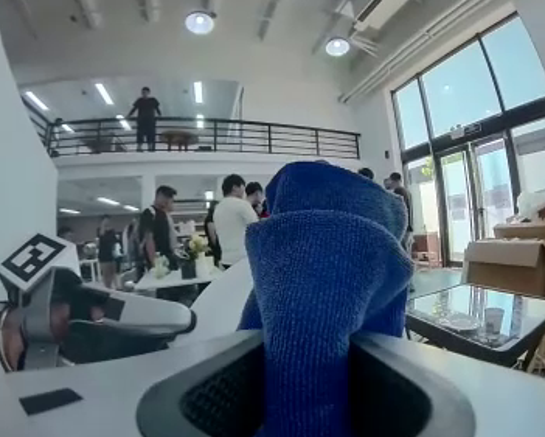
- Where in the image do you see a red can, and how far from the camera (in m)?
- No red can in view
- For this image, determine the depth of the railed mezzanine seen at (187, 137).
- Approx. 5.18 m
